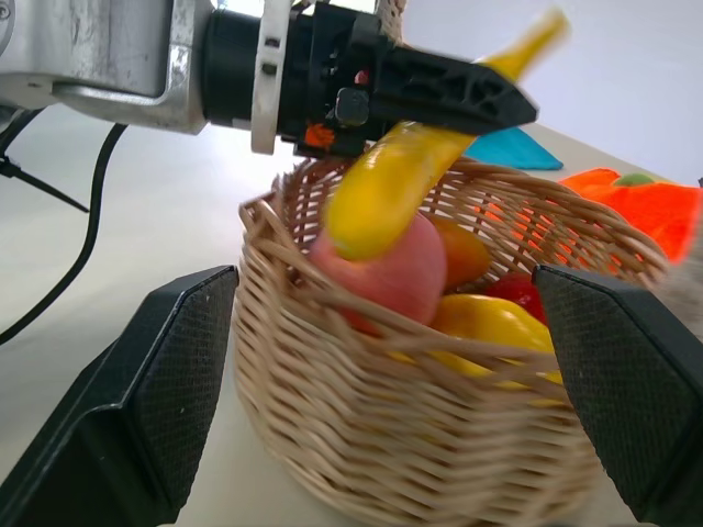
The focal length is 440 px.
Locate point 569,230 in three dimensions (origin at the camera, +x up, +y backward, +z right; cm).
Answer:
(2.0, -25.3, 13.2)

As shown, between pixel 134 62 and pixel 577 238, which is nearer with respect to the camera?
pixel 134 62

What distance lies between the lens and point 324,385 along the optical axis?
0.489 ft

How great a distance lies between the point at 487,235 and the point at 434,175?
5.40 inches

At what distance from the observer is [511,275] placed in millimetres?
279

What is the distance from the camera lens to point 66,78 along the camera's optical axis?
0.15 m

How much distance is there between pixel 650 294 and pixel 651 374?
18 mm

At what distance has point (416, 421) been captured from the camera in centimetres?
13.5

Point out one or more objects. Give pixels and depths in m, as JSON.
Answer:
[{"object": "long yellow banana", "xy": [395, 176], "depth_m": 0.157}]

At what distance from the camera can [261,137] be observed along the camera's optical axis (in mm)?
171

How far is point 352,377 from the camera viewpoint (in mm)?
139

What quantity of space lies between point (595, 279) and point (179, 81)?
146 mm

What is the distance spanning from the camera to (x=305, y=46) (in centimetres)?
15.7

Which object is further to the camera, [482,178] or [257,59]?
[482,178]

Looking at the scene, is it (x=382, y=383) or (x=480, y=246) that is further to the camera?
(x=480, y=246)

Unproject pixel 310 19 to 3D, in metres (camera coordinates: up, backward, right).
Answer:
(0.088, -0.154, -0.013)

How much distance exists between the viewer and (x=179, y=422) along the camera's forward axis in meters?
0.07
